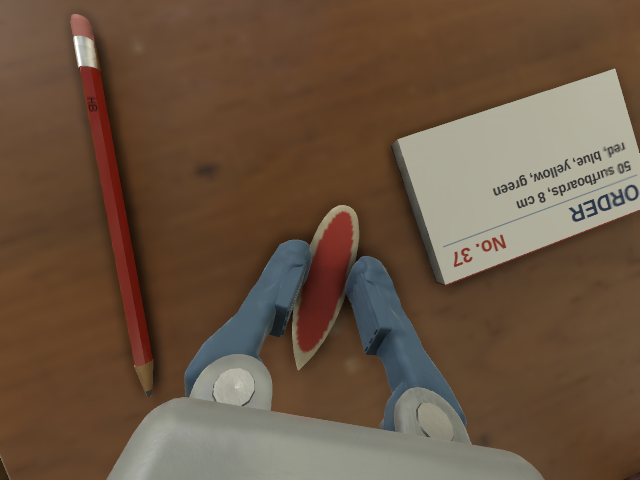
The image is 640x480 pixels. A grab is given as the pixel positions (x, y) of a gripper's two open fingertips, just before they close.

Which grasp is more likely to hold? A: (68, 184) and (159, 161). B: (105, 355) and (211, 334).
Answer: A

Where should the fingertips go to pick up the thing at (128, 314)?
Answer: [[85, 216], [153, 206]]

